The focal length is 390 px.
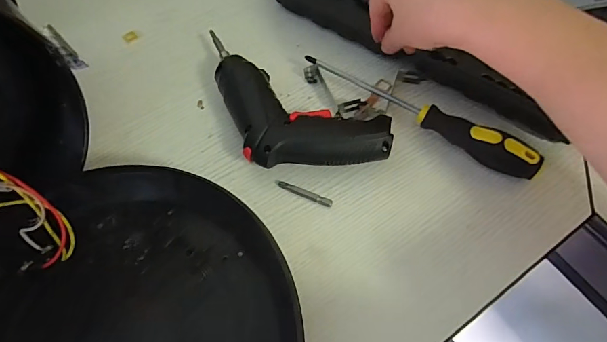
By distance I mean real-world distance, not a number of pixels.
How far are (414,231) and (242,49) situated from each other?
0.807 ft

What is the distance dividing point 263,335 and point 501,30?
248 millimetres

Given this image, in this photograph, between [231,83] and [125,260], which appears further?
[231,83]

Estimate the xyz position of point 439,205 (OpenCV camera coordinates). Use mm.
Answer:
(113, 29, 326)

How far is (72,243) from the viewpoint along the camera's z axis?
28.8 cm

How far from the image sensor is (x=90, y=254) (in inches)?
11.98

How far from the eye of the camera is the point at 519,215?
322mm

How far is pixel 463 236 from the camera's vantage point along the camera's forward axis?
0.31 meters

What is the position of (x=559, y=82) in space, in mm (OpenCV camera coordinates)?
(146, -50, 222)

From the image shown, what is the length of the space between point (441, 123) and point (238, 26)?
0.23m

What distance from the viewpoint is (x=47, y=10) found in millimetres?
424

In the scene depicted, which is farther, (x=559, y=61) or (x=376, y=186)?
(x=376, y=186)

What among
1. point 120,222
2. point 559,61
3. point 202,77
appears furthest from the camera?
point 202,77

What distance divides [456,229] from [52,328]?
1.033ft

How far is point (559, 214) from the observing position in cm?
32.0

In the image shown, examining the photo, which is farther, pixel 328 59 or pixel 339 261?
pixel 328 59

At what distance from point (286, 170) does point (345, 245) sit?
8.3cm

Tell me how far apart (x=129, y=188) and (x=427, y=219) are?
245 millimetres

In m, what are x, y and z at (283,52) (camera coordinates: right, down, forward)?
(-0.021, -0.122, 0.404)

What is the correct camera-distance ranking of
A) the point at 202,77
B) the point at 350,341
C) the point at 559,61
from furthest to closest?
1. the point at 202,77
2. the point at 350,341
3. the point at 559,61

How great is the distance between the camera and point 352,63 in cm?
39.6

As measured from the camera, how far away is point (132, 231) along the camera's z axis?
1.028ft

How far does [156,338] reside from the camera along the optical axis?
27.6 cm
